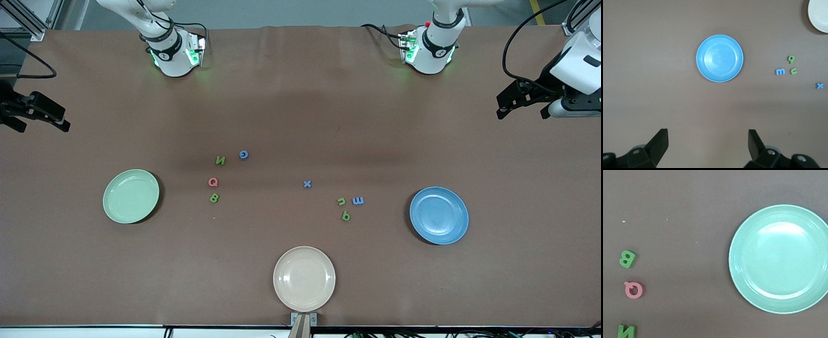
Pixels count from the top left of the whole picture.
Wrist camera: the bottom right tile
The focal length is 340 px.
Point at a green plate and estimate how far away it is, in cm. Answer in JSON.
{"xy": [783, 259], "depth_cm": 63.1}
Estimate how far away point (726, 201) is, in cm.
62.8
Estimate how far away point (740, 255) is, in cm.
62.5
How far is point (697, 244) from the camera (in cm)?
63.6
